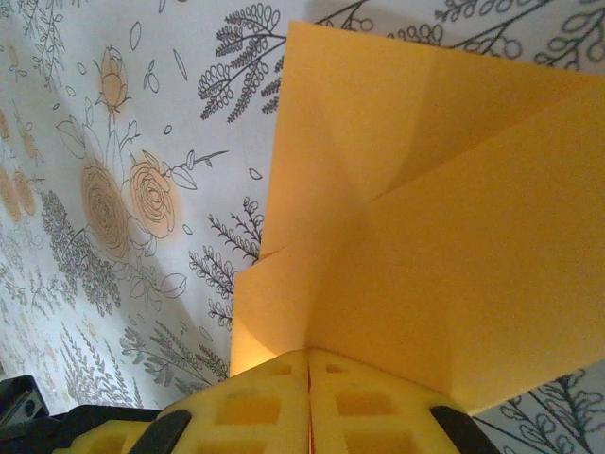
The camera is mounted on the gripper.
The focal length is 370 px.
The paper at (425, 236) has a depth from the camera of 62 millimetres.
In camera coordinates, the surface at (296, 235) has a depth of 81 millimetres.
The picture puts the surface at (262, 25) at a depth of 75 millimetres.
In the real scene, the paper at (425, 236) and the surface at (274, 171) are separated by 35 millimetres, point to point.
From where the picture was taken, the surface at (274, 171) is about 81 millimetres away.
